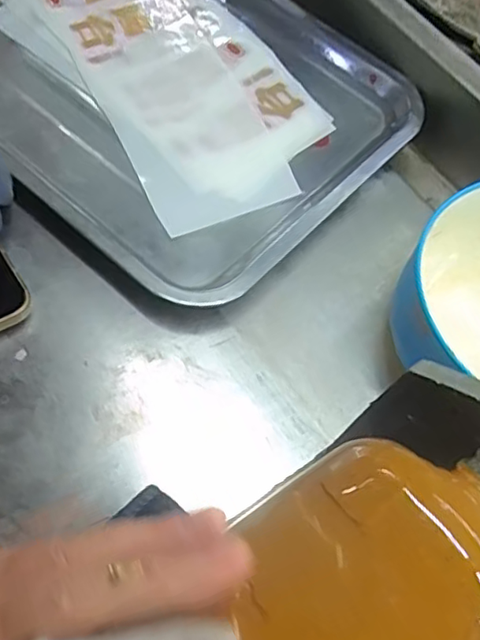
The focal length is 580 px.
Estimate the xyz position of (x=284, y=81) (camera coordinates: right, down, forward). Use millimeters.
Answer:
(29, -172, 478)

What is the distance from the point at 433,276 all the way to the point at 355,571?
27.0 cm

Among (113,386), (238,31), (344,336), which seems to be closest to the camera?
(113,386)

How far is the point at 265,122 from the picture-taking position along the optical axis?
456 mm

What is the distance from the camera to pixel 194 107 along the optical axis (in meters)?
0.452

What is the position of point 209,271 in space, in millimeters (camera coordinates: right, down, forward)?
(-22, -28, 382)

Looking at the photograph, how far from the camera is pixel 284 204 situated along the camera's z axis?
0.417 metres

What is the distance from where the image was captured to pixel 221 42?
491 mm

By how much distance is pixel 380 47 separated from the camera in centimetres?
48.1

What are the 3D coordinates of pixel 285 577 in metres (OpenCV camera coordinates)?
(0.013, 0.076, 0.162)

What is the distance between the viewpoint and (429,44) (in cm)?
45.2

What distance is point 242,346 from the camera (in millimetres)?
360

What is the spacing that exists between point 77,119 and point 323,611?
0.379 metres

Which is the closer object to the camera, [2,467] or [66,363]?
[2,467]

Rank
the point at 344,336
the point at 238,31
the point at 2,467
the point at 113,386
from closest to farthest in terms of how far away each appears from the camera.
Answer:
the point at 2,467 < the point at 113,386 < the point at 344,336 < the point at 238,31

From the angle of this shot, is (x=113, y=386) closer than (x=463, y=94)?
Yes

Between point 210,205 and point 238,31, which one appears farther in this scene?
point 238,31

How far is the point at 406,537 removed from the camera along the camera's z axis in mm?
164

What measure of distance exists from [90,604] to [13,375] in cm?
20.4

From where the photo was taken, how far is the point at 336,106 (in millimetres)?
479

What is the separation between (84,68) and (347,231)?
22.9 cm

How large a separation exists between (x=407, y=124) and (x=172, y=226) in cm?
18.5

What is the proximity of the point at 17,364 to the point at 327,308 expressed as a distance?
19.4 cm
